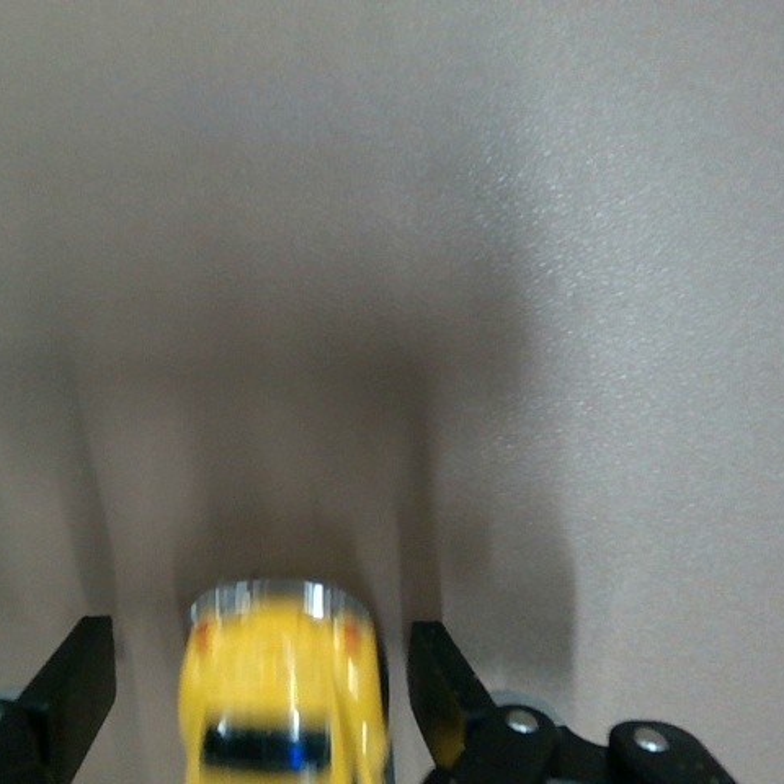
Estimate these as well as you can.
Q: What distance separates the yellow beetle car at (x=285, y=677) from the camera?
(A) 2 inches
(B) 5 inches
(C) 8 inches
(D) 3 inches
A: (B)
